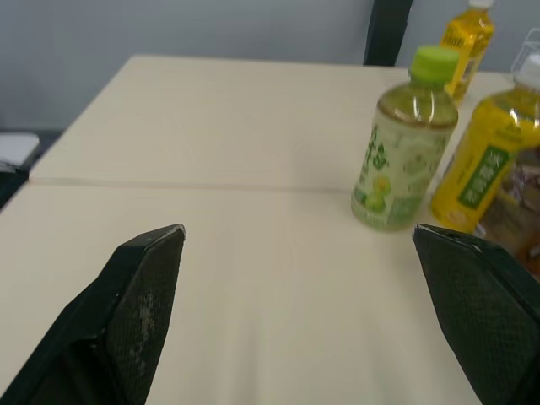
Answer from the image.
What's the camera's distance to point x=129, y=283?
[a] 3.4 cm
[b] 6.5 cm
-> b
Which is closer to where the photo was taken from, point x=361, y=276 or point x=355, y=208?
[a] point x=361, y=276
[b] point x=355, y=208
-> a
Next: depth of point x=269, y=322 minus depth of point x=125, y=268.
[a] 16.5 cm
[b] 26.7 cm
-> a
State how much farther from the camera point x=526, y=107 is than point x=521, y=202.
[a] 5.1 cm
[b] 3.3 cm
-> b
I want to know how far point x=355, y=208 is from point x=129, y=283.
[a] 56.3 cm
[b] 13.6 cm
[c] 27.6 cm
-> c
